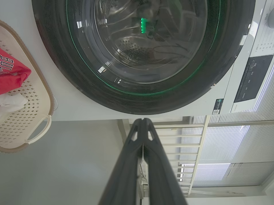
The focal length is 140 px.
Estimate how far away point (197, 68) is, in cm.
37.2
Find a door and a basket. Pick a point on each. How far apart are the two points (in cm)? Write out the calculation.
Door: at (74, 68), depth ≈ 37.9 cm
Basket: at (42, 91), depth ≈ 45.7 cm
Difference across the image ≈ 15.3 cm
Depth difference = 45.7 − 37.9 = 7.8 cm
Total distance = √(difference across the image² + depth difference²) = √(15.3² + 7.8²) = 17.2 cm
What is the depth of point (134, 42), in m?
0.41
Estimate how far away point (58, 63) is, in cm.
37.4
